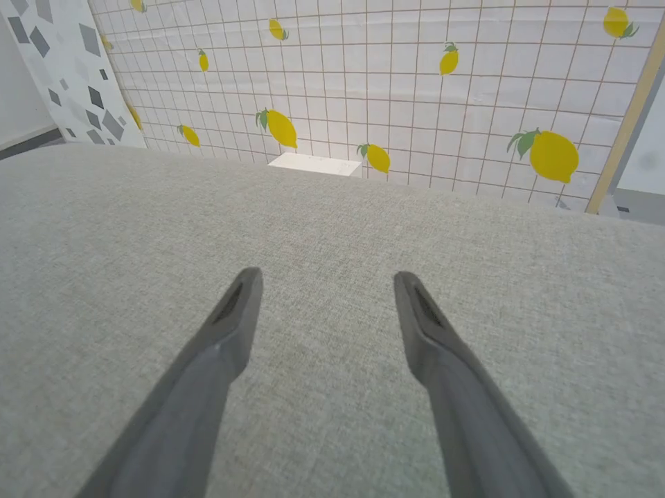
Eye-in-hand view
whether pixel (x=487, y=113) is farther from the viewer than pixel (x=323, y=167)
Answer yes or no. no
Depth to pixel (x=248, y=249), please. Pixel (x=248, y=249) is at a depth of 19.2 cm.
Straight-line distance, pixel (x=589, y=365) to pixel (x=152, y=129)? The distance separating pixel (x=589, y=365) and pixel (x=152, y=129) is roughly 124.8 cm.
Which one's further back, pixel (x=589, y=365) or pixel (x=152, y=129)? Of pixel (x=589, y=365) and pixel (x=152, y=129), the camera is farther from pixel (x=152, y=129).
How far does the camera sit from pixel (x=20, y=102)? As far as I can tell, pixel (x=20, y=102) is 150.6 cm from the camera.
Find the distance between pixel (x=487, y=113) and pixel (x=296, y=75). The distance of pixel (x=487, y=113) from pixel (x=296, y=75) is about 40.8 cm.
